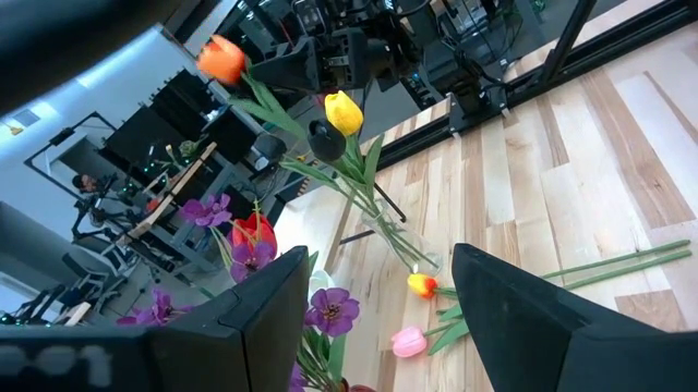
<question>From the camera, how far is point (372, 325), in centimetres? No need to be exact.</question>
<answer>55 centimetres.</answer>
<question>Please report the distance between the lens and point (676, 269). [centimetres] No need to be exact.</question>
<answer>34 centimetres.</answer>
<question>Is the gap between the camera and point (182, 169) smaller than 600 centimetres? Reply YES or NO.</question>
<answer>YES.</answer>
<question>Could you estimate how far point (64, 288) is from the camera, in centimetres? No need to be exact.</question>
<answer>365 centimetres.</answer>
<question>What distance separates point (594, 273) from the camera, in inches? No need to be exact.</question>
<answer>15 inches.</answer>
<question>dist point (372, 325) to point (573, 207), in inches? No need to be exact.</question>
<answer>13 inches.</answer>
